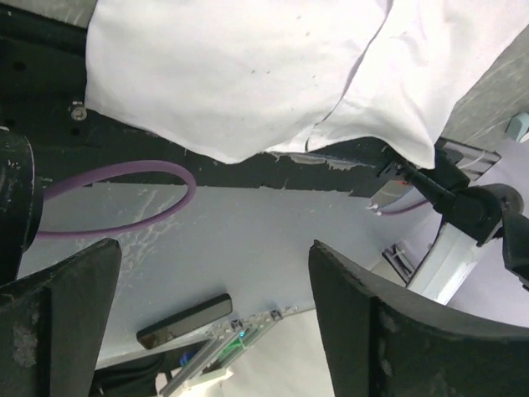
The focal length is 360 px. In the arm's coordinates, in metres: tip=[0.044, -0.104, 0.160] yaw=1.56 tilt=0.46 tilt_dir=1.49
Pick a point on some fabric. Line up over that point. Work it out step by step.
Fabric: pixel (244, 79)
Going straight down, the gripper lands at: (116, 63)
Gap right in the image ≈ 0.092 m
Gap up in the image ≈ -0.037 m
Image right, in the arm's axes = (cos(yaw), sin(yaw)) = (cos(1.56), sin(1.56)) = (0.011, 1.000)
Image up, in the arm's axes = (-sin(yaw), cos(yaw)) = (-1.000, 0.011)
Move = gap right · image right + gap up · image up = 0.092 · (0.011, 1.000) + (-0.037) · (-1.000, 0.011) = (0.038, 0.092) m
Goal = tip + move = (0.044, -0.104) + (0.038, 0.092) = (0.082, -0.012) m
Distance to move = √(0.038² + 0.092²) = 0.100 m
Lined up already (within 0.02 m)? 0.100 ≥ 0.02, so no
